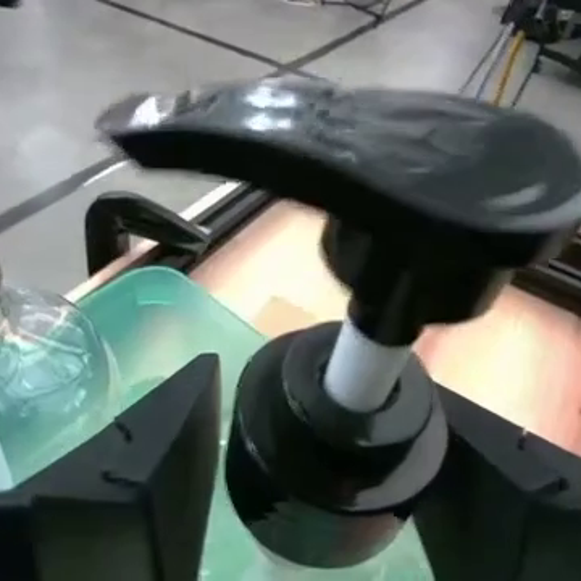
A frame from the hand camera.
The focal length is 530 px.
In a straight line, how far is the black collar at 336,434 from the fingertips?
3.7 centimeters
